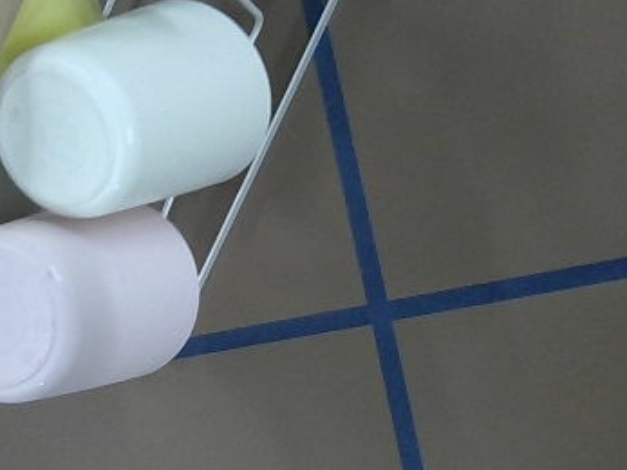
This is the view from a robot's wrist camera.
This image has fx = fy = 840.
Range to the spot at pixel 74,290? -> approx. 212 millimetres
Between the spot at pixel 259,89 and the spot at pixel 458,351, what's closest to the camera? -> the spot at pixel 259,89
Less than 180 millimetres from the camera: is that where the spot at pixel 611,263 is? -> no
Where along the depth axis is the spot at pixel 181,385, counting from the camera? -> approx. 382 millimetres
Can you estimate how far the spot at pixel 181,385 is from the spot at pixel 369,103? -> approx. 153 millimetres
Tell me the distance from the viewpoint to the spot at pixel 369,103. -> approx. 368 millimetres
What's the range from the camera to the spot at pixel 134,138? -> approx. 211 millimetres
